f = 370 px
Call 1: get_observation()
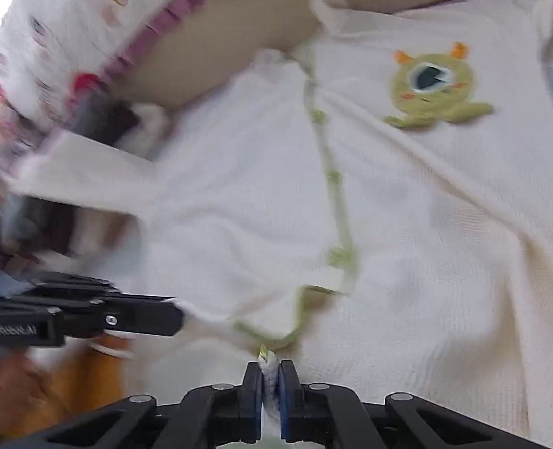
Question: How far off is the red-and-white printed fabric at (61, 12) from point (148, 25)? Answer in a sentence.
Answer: Taking depth into account, point (148, 25) and the red-and-white printed fabric at (61, 12) are 9.1 in apart.

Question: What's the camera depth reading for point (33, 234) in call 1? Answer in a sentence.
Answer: The camera sees point (33, 234) in call 1 at a depth of 23.3 in.

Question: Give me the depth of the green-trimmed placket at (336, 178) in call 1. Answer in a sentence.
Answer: From the lens, the green-trimmed placket at (336, 178) in call 1 is about 13.8 in away.

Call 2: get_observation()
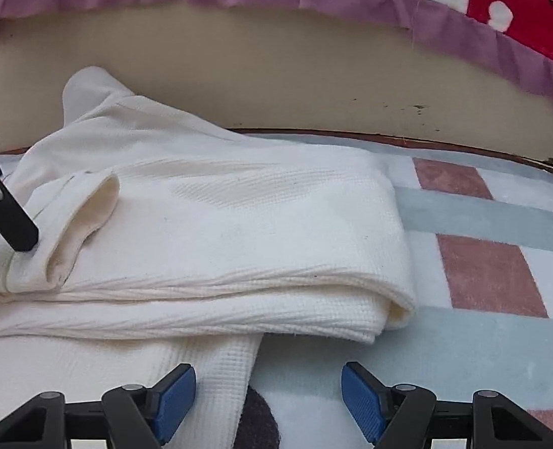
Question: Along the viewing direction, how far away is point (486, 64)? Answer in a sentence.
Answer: The distance between the lens and point (486, 64) is 12.0 in.

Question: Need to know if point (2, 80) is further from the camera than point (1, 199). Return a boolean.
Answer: True

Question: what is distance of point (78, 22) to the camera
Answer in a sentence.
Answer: The distance from the camera to point (78, 22) is 13.6 in.

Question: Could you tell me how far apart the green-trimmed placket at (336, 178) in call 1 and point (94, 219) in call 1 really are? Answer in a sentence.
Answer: The distance separating the green-trimmed placket at (336, 178) in call 1 and point (94, 219) in call 1 is roughly 20.0 in.

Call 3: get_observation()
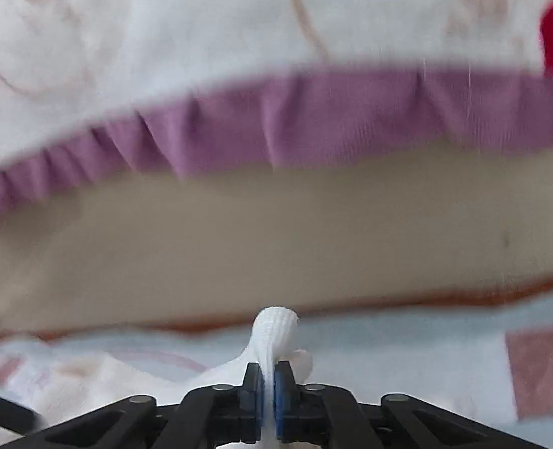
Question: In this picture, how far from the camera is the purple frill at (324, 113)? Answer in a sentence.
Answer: The photo places the purple frill at (324, 113) at a depth of 8.6 in.

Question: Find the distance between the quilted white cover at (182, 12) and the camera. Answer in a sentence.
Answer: Along the camera's viewing axis, the quilted white cover at (182, 12) is 7.9 in out.

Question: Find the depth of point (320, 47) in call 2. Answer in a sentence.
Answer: Point (320, 47) in call 2 sits 13.3 in from the camera.

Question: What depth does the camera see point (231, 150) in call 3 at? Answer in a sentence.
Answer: Measured from the camera, point (231, 150) in call 3 is 9.7 in away.

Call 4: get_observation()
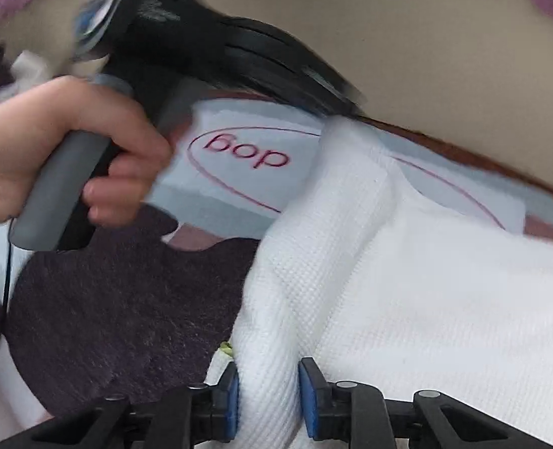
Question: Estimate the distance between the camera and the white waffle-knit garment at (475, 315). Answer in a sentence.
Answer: In camera coordinates, the white waffle-knit garment at (475, 315) has a depth of 6.1 in.

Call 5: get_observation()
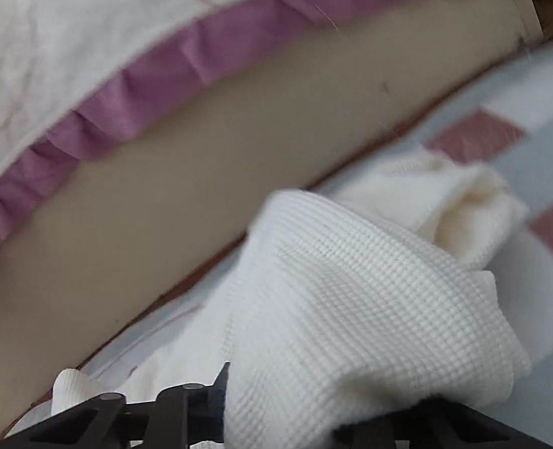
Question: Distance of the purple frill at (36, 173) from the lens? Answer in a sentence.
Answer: The purple frill at (36, 173) lies at roughly 10.8 in from the camera.

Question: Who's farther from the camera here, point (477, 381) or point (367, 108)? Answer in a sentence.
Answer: Seen from the camera, of point (477, 381) and point (367, 108) the further one is point (367, 108).

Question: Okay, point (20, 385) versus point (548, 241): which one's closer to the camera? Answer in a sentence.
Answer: Between point (20, 385) and point (548, 241), the one more in the foreground is point (548, 241).

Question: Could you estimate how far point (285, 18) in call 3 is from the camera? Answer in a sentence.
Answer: From where the picture was taken, point (285, 18) in call 3 is about 7.5 in away.

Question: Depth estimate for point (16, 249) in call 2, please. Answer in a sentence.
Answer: Seen from the camera, point (16, 249) in call 2 lies at a depth of 6.7 in.

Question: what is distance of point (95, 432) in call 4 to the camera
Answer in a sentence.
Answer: The camera sees point (95, 432) in call 4 at a depth of 2.6 in.

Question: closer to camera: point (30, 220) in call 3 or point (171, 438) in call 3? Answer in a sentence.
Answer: Of point (30, 220) in call 3 and point (171, 438) in call 3, the shallower in depth is point (171, 438) in call 3.

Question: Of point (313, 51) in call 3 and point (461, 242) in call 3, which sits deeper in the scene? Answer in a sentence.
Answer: Ranking point (313, 51) in call 3 and point (461, 242) in call 3 by depth, the farther comes out as point (461, 242) in call 3.

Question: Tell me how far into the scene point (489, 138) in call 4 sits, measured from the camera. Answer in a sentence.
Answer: The scene depth at point (489, 138) in call 4 is 10.7 in.

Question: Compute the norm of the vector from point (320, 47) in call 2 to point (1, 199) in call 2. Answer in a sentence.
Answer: The distance separating point (320, 47) in call 2 and point (1, 199) in call 2 is roughly 11.9 in.

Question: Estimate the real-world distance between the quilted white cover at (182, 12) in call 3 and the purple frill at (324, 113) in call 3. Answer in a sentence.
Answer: A straight line from the quilted white cover at (182, 12) in call 3 to the purple frill at (324, 113) in call 3 would be 4.3 in long.

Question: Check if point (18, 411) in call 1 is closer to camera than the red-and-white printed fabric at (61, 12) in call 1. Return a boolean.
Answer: True

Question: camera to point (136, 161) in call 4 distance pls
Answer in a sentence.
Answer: Point (136, 161) in call 4 appears at a camera distance of 5.9 in.

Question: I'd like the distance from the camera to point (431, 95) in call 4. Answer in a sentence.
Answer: Along the camera's viewing axis, point (431, 95) in call 4 is 10.9 in out.

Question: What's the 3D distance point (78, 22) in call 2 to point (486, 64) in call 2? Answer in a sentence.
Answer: The actual distance between point (78, 22) in call 2 and point (486, 64) in call 2 is close to 17.1 in.

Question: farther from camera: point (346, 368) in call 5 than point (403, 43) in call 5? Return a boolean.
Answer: False

